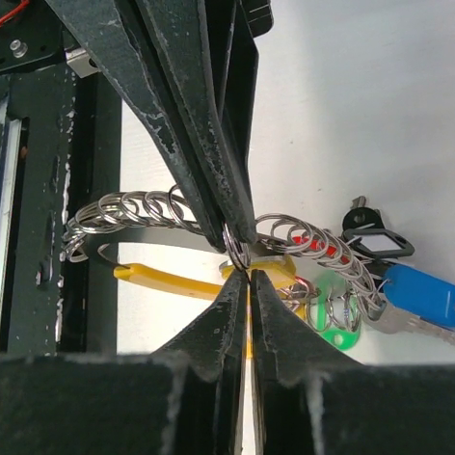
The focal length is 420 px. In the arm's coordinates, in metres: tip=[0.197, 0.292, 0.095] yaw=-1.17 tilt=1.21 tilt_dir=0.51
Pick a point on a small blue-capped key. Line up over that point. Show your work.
Small blue-capped key: at (427, 296)
Where the gripper would land: (248, 279)
Gap right in the image ~ 0.068 m
Gap up in the image ~ 0.002 m
Image right, in the arm's axes = (cos(yaw), sin(yaw)) = (cos(-1.17), sin(-1.17)) = (0.390, -0.921)
Image up, in the arm's axes = (-sin(yaw), cos(yaw)) = (0.921, 0.390)
Move = gap right * image right + gap up * image up = 0.068 * (0.390, -0.921) + 0.002 * (0.921, 0.390) = (0.028, -0.062) m
Goal = tip + move = (0.197, 0.292) + (0.028, -0.062) = (0.225, 0.230) m
Length of the move = sqrt(0.028**2 + (-0.062)**2) = 0.068 m
Lined up before moving (within 0.02 m)? 0.068 >= 0.02, so no
